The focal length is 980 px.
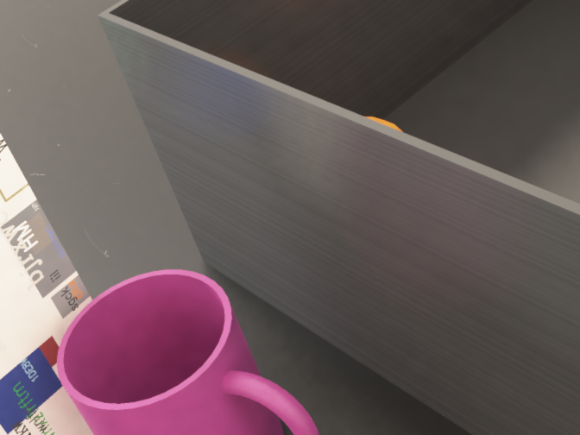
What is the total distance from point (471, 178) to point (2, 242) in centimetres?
20.4

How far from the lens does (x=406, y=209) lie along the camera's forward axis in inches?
14.43

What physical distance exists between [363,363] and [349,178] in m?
0.140

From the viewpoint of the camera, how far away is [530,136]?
1.932 feet

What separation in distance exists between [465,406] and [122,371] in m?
0.163

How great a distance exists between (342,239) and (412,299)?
1.62 inches

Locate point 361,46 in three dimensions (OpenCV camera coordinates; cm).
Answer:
(4.4, -10.6, 60.1)

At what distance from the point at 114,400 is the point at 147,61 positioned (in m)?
0.162

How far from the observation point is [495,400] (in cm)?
40.7

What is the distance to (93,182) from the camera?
675 millimetres

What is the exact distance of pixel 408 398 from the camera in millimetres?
470

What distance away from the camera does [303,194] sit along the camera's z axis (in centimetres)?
42.6

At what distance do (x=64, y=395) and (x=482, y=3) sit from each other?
0.388m

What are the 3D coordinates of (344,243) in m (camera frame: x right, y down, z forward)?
(0.024, 0.011, 0.424)

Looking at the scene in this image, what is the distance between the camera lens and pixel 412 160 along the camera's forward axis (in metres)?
0.343

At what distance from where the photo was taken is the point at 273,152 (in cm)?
42.3

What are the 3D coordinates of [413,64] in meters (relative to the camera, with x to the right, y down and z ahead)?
(0.081, -0.101, 0.641)

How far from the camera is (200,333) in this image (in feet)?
1.543
